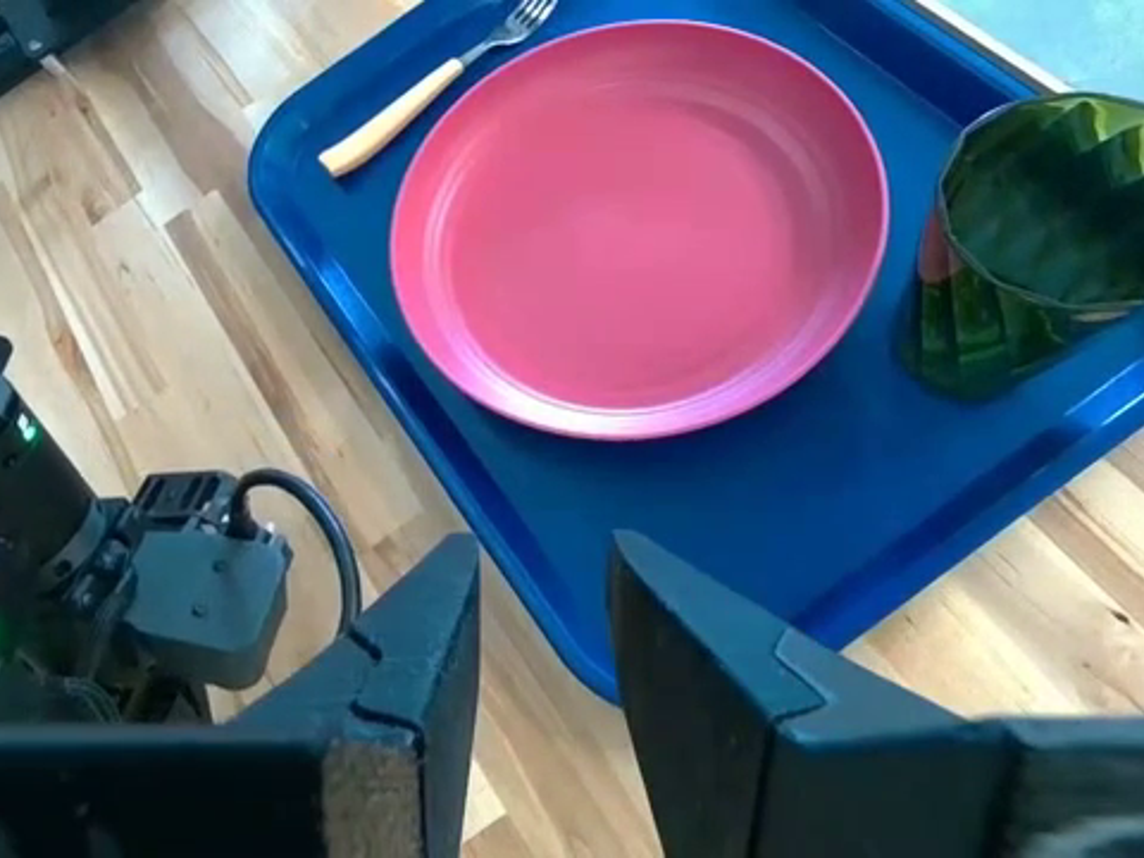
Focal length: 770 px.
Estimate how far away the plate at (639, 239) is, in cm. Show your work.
True span ≈ 25.0 cm
Edges: (394, 231), (885, 231)
Span in pixels = 885 - 394 = 491 px
Distance = focal length * true span / span in pixels = 770 * 25.0 / 491 = 39.2 cm
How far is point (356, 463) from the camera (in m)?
0.43
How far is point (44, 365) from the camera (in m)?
0.51
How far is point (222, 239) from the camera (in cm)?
50.8
